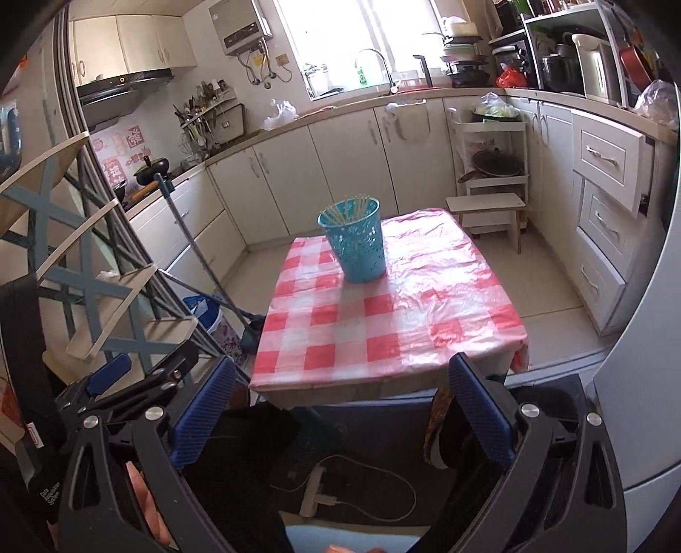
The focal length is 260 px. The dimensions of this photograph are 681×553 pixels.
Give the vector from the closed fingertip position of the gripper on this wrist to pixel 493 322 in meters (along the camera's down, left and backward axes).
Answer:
(0.027, -0.260, -0.267)

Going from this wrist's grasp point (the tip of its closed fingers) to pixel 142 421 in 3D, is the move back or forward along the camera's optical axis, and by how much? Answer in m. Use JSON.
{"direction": "back", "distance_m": 0.071}

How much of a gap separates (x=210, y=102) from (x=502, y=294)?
2.191 metres

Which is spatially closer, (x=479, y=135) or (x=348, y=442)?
(x=348, y=442)

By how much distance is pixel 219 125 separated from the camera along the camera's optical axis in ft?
5.222

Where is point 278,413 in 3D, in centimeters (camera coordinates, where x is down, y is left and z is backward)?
(34.3, 17.1, -62.7)

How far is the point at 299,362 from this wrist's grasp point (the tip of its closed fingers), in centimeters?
35.6

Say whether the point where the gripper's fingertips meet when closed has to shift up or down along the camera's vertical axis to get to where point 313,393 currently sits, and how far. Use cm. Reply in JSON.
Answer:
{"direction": "down", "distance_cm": 15.6}

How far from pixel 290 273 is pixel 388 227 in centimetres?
31.0

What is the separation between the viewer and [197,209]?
4.544 ft

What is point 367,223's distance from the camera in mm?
496

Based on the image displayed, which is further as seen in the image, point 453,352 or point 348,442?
point 348,442

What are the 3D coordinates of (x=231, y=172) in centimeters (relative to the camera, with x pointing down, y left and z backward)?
(-72.5, 71.6, -147.1)

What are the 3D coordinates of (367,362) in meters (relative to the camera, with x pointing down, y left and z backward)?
(0.129, -0.042, -0.423)

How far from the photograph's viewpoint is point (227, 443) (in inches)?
15.72

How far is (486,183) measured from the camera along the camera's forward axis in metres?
1.056

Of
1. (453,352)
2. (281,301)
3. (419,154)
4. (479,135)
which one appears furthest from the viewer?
(419,154)

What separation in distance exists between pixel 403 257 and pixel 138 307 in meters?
0.594

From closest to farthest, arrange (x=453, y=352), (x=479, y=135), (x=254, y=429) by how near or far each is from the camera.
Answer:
(x=453, y=352)
(x=254, y=429)
(x=479, y=135)

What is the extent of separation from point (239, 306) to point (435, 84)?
6.401ft

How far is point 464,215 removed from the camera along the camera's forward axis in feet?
3.572

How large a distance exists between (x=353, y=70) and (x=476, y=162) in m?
1.123

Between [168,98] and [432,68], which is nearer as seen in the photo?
[432,68]

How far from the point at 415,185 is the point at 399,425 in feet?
4.043

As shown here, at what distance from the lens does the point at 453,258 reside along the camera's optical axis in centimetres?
55.9

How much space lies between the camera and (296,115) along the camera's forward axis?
4.686 feet

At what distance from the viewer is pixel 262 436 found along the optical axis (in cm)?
50.8
